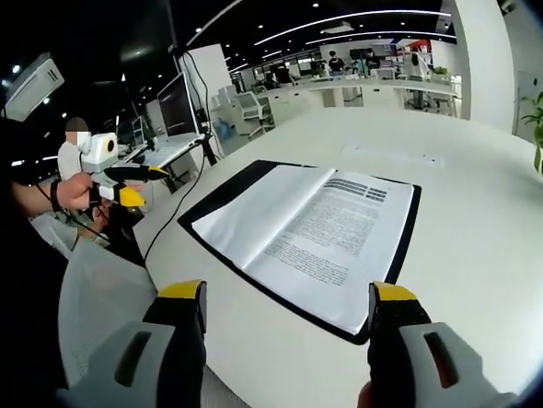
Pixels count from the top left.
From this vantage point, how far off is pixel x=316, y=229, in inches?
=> approx. 11.7 inches
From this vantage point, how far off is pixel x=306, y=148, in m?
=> approx. 0.595 metres
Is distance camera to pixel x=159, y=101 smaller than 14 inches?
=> no
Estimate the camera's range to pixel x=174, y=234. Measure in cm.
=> approx. 42.1 centimetres
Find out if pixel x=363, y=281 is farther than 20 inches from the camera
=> no
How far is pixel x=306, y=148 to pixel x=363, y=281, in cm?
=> approx. 47.6 centimetres
